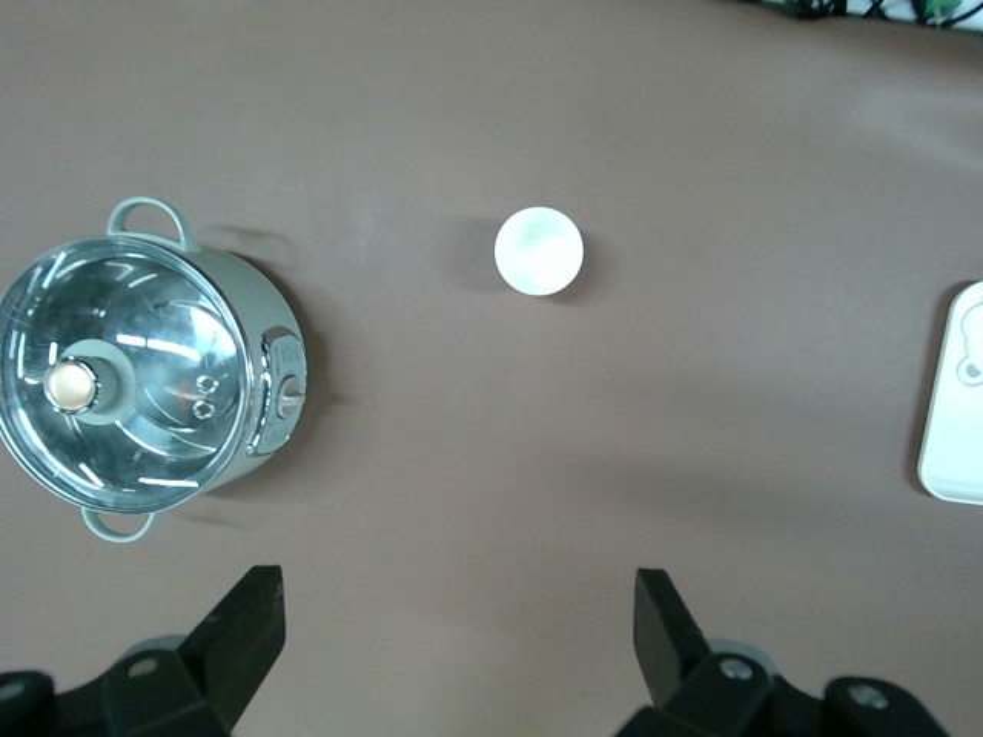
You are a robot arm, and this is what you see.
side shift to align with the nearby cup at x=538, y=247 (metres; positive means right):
0.048
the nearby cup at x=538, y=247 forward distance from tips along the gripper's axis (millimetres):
391
